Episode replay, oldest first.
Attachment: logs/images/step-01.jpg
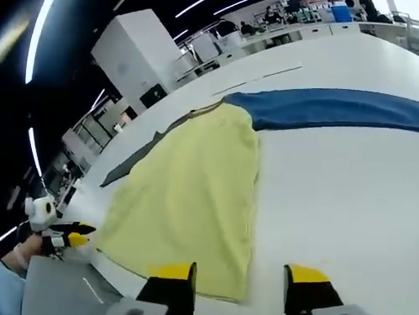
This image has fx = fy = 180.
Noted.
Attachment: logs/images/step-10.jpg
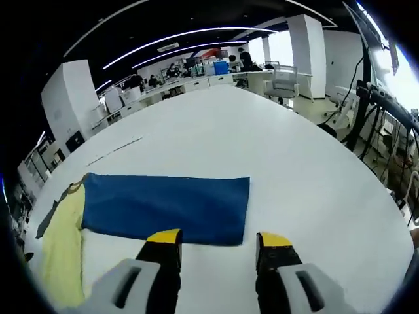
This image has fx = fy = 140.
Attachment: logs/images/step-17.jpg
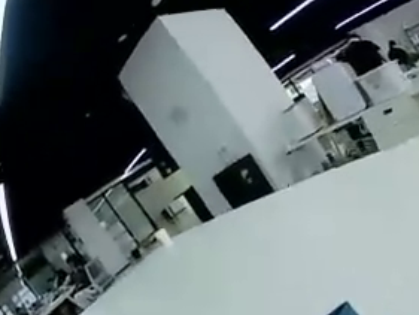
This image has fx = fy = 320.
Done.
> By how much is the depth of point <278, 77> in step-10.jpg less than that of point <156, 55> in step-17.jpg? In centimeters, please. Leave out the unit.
104.9
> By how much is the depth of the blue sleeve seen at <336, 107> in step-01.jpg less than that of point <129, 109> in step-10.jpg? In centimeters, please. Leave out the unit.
158.3
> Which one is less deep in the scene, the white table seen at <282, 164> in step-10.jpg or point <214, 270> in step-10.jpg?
point <214, 270> in step-10.jpg
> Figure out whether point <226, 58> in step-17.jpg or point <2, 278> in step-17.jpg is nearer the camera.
point <226, 58> in step-17.jpg
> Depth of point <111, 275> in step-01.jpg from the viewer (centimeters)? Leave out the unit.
19.9
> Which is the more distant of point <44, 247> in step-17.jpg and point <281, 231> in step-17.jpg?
point <44, 247> in step-17.jpg
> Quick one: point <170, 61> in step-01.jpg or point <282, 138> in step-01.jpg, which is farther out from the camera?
point <170, 61> in step-01.jpg
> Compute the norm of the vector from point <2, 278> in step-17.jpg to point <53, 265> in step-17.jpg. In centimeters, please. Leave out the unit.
110.6
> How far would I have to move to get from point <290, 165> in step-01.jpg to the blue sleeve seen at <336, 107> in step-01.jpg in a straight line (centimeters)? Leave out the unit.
11.8
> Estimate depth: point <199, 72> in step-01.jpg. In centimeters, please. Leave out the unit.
288.3
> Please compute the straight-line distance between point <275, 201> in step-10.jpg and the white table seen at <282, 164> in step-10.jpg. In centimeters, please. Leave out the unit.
6.2
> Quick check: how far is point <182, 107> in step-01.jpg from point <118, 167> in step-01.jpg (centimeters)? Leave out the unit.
32.6
